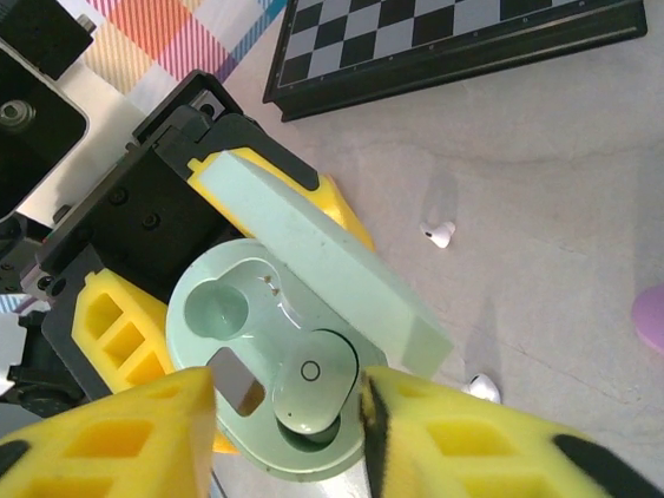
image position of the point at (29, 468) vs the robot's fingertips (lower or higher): lower
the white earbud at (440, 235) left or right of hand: right
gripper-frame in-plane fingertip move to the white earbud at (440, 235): right: 12.7 centimeters, down: 10.7 centimeters
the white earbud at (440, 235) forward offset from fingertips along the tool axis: 26.3 centimeters
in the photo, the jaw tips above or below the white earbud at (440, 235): below
